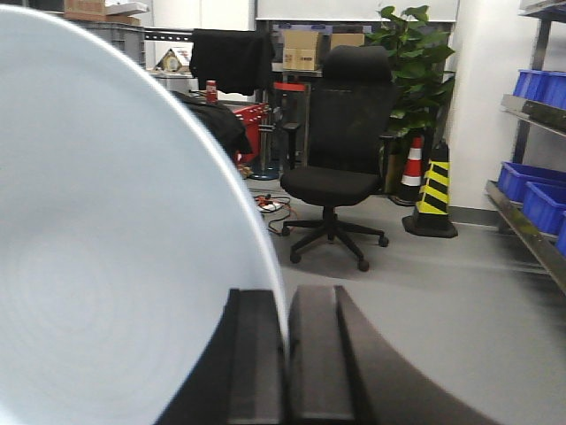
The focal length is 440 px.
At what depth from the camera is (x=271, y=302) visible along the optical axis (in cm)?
10.4

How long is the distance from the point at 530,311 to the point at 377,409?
2.277 metres

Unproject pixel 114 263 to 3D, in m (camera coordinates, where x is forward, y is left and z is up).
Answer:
(0.155, 0.059, -0.024)

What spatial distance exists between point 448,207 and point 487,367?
4.900 feet

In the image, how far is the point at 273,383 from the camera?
3.16 inches

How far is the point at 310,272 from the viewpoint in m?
2.289

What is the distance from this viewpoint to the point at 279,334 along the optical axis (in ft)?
0.309

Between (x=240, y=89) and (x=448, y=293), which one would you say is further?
(x=240, y=89)

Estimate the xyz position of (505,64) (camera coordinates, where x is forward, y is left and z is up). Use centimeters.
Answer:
(263.8, -132.3, 78.7)

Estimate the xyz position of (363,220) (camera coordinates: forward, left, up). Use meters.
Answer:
(2.997, -0.553, -0.162)

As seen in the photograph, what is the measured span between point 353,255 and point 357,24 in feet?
6.441

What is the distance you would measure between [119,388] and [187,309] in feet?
0.141

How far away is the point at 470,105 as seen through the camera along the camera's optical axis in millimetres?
2774

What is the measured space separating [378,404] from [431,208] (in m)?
2.854

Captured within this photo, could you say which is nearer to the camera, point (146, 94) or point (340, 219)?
point (146, 94)

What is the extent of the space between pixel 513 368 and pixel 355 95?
5.063 ft

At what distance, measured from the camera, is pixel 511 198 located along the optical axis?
7.855 feet

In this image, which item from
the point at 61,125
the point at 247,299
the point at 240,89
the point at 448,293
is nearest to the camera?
the point at 247,299

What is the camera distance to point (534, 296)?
6.972 ft

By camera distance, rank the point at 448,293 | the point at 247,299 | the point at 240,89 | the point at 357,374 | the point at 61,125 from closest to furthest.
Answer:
1. the point at 357,374
2. the point at 247,299
3. the point at 61,125
4. the point at 448,293
5. the point at 240,89

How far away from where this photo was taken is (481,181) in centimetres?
285.4

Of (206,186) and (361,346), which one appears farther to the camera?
(206,186)

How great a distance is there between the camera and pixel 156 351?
0.506ft
